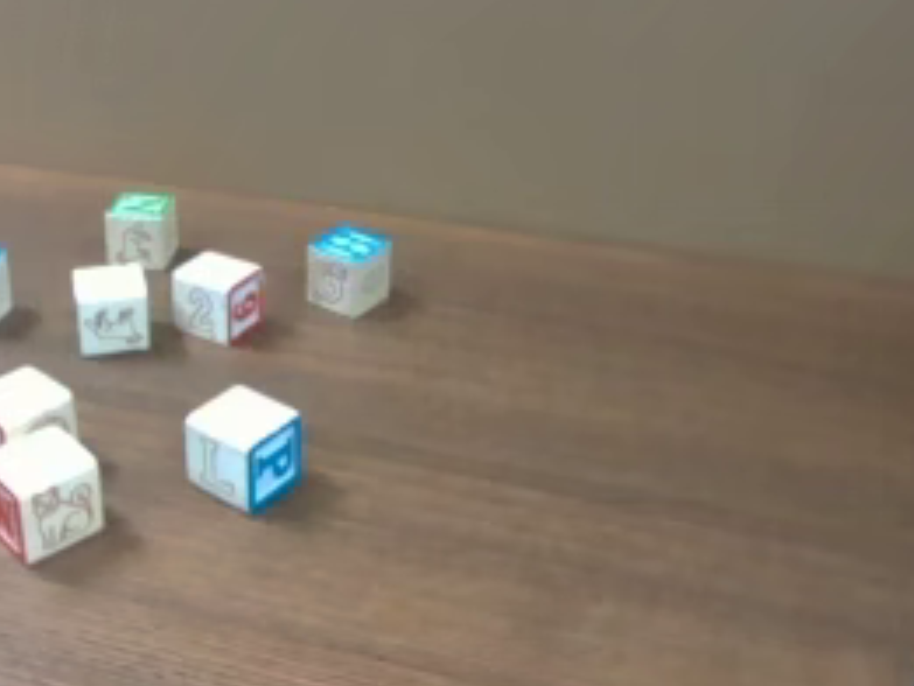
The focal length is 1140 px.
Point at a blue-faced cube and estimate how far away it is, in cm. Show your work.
Location: (243, 428)
Edge pixels: (186, 419), (299, 475)
Size in the image = sqrt((299 - 186)^2 + (475 - 419)^2) = 126 px
Physical size: about 4.5 cm
Distance from the camera = focal length * physical size / size in the image = 1140 * 4.5 / 126 = 40.7 cm
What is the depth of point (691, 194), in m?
0.607
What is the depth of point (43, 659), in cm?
33.7
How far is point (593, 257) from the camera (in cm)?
60.6
